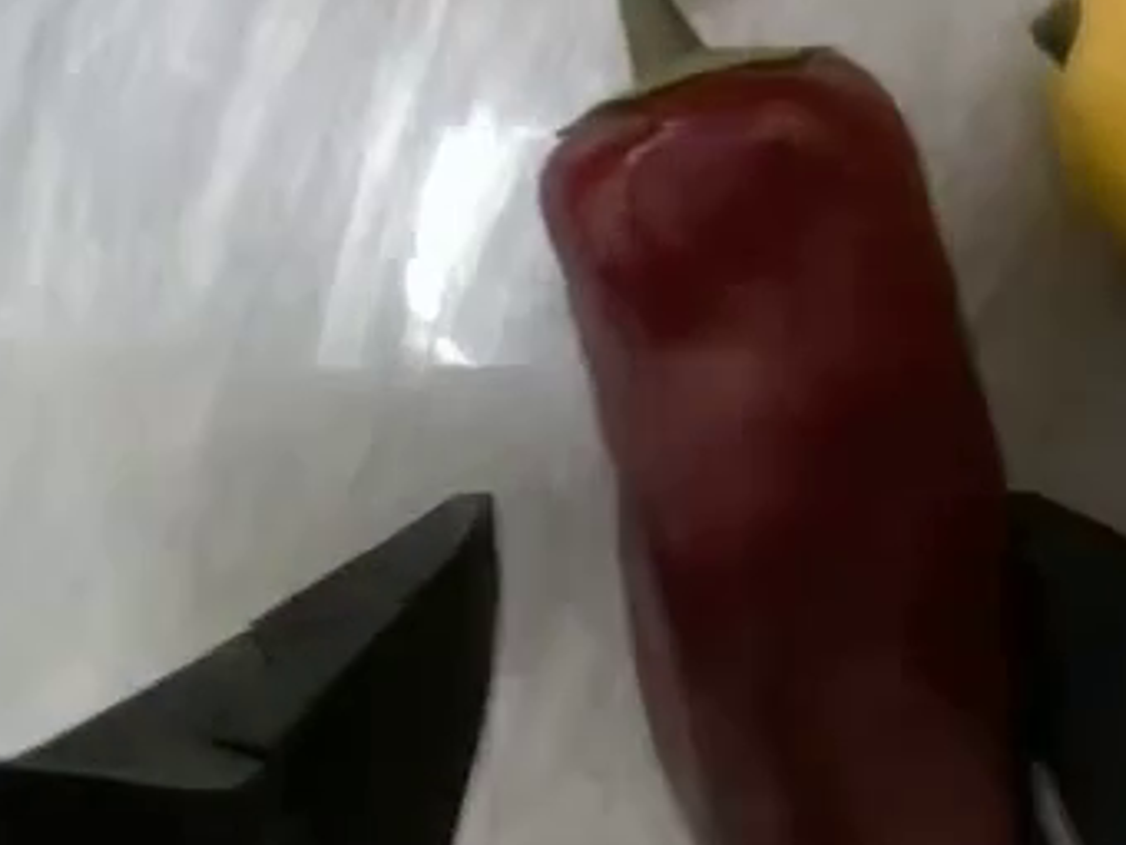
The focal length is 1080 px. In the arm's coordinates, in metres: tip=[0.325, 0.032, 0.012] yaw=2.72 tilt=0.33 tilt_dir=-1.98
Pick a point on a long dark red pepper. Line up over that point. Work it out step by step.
Long dark red pepper: pixel (803, 518)
Going straight down, the gripper lands at: (745, 547)
Error right in the picture ≈ 0.003 m
Error up in the picture ≈ 0.007 m
Picture right, in the arm's axes = (cos(yaw), sin(yaw)) = (cos(2.72), sin(2.72)) = (-0.912, 0.409)
Picture up, in the arm's axes = (-sin(yaw), cos(yaw)) = (-0.409, -0.912)
Move = error right × picture right + error up × picture up = 0.003 × (-0.912, 0.409) + 0.007 × (-0.409, -0.912) = (-0.006, -0.005) m
Goal = tip + move = (0.325, 0.032) + (-0.006, -0.005) = (0.319, 0.027) m
Length of the move = √((-0.006)² + (-0.005)²) = 0.008 m
Already lined up (within 0.02 m)? 0.008 < 0.02, so yes
